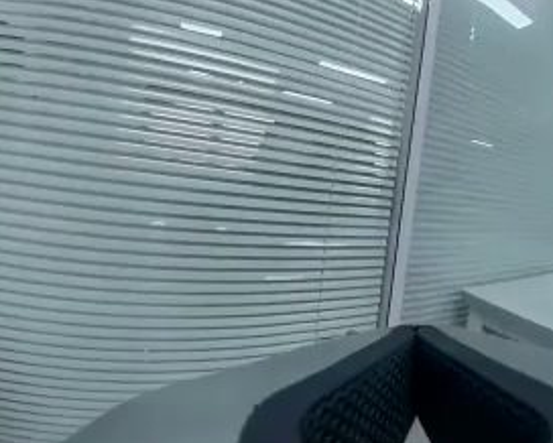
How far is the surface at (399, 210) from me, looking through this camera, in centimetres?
58.0 cm
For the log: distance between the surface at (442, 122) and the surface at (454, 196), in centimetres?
17.1 cm
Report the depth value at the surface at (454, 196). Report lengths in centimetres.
59.9 cm
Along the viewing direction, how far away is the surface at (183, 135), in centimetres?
49.8 cm
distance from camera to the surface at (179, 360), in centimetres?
56.3 cm
